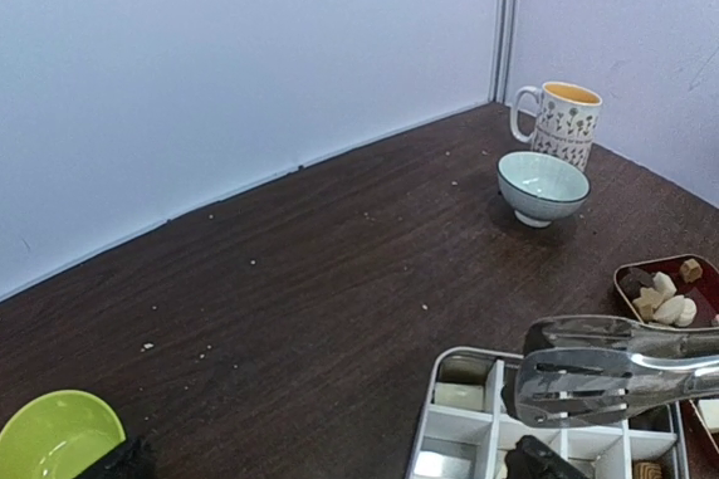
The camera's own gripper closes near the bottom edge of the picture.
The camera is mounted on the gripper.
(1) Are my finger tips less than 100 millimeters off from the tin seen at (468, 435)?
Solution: no
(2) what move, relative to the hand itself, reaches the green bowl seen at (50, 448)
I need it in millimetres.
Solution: left 211 millimeters, down 154 millimeters and forward 97 millimeters
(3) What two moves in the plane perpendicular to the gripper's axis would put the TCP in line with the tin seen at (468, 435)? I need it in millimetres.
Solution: right 87 millimeters and down 122 millimeters
